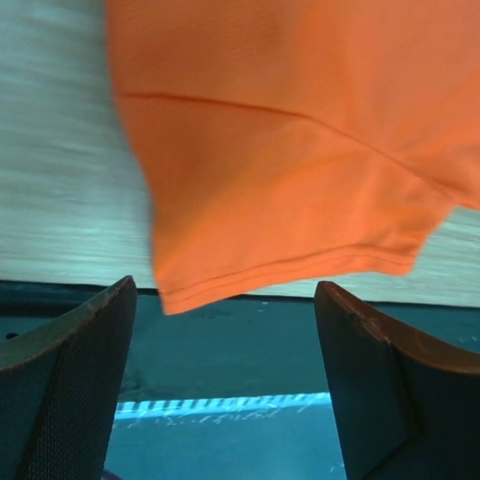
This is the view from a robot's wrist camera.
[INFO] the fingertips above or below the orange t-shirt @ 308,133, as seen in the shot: below
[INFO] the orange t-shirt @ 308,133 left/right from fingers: right: 3.6 cm
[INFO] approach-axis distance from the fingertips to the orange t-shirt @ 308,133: 6.7 cm
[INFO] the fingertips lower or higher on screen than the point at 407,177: lower
